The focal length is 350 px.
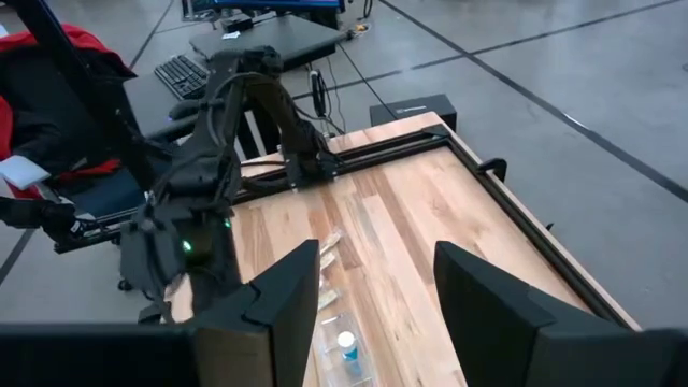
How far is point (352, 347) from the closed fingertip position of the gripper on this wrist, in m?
0.47

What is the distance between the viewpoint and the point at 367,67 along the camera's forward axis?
3473mm

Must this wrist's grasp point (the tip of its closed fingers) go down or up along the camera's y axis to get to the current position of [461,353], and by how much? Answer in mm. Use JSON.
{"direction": "down", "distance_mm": 21}

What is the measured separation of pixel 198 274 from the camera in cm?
38.0

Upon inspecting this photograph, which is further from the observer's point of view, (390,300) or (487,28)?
(487,28)

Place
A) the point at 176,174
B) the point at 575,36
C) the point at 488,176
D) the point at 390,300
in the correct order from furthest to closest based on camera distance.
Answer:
1. the point at 575,36
2. the point at 488,176
3. the point at 390,300
4. the point at 176,174

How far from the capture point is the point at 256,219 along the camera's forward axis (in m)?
0.83

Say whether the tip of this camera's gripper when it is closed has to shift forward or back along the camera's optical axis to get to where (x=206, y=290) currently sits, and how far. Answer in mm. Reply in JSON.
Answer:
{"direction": "forward", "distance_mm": 272}

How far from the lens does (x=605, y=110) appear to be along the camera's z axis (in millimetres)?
2395

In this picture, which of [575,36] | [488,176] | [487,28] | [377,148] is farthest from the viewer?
[487,28]

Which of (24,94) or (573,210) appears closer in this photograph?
(24,94)

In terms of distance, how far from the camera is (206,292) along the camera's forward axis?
381 mm

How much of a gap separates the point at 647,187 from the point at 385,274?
1.95 metres

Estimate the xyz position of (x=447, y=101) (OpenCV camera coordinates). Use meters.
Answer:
(0.692, -0.620, 2.325)

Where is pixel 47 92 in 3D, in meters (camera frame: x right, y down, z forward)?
(-1.251, -0.427, 1.456)

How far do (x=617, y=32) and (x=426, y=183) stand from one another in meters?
3.68

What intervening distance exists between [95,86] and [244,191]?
376 mm

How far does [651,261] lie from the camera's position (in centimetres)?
153.4

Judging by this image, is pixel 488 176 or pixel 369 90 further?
pixel 369 90

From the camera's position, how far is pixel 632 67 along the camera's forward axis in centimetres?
275.6

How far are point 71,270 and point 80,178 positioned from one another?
0.69m

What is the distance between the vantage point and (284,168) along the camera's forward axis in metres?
0.93

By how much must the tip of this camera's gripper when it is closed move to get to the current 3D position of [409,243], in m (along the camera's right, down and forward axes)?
(0.122, 0.082, 0.602)

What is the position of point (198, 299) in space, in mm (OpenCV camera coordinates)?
(-162, 117, 386)

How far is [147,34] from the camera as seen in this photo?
4533 millimetres

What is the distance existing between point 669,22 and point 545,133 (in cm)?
227.8

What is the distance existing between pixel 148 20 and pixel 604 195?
5830 millimetres
